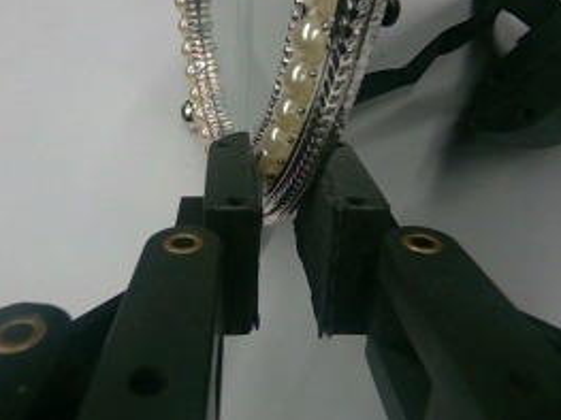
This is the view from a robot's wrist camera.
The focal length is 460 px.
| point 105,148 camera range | 18.8 cm |
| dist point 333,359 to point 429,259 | 6.1 cm |
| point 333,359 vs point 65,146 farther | point 65,146 |
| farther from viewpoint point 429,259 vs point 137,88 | point 137,88 |
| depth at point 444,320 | 6.3 cm |
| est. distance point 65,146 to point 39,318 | 15.2 cm |
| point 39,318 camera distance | 6.2 cm |
